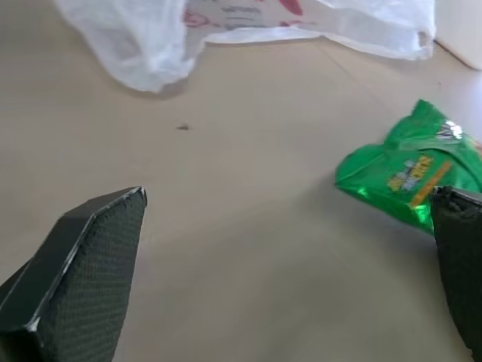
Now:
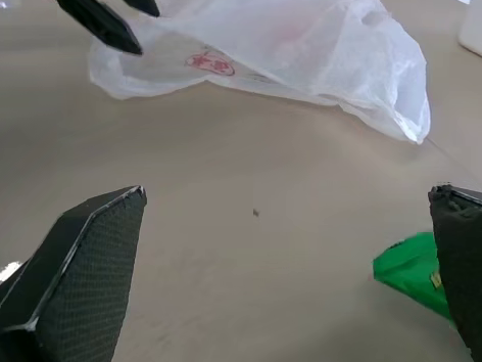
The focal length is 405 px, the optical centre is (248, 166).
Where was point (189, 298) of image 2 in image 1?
hidden
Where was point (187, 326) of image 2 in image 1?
hidden
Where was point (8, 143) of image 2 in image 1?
out of view
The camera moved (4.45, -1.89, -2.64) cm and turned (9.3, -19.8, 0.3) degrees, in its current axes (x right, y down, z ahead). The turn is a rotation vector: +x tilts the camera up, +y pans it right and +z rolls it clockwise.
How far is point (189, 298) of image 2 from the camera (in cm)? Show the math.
Match in image 1: hidden, so can't triangulate
Estimated depth ≈ 24.7 cm
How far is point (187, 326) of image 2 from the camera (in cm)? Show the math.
Match in image 1: hidden, so can't triangulate
Estimated depth ≈ 23.3 cm
